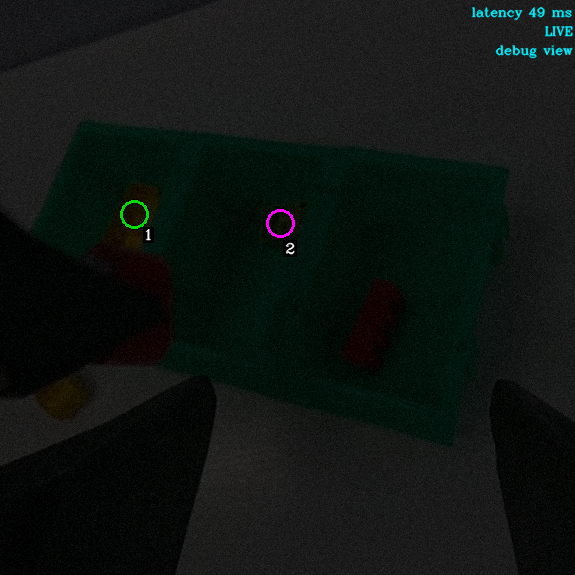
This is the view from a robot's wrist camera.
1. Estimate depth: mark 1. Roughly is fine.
0.50 m
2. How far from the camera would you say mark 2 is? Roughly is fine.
0.46 m
